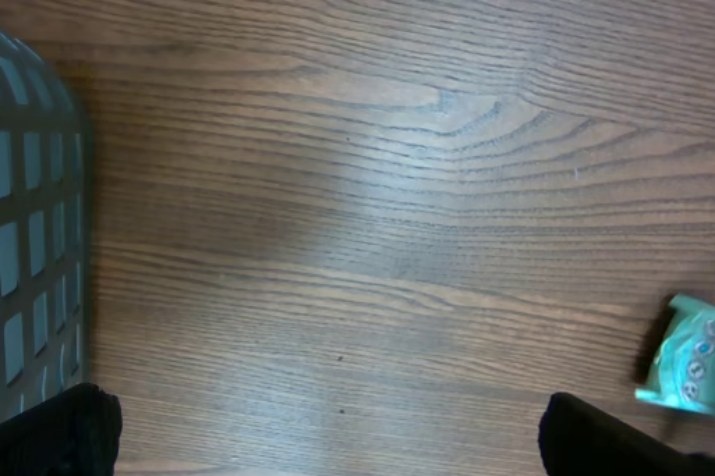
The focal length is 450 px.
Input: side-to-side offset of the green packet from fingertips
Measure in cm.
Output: Right by 25.9 cm
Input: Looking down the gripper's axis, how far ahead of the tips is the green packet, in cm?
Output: 16.5 cm
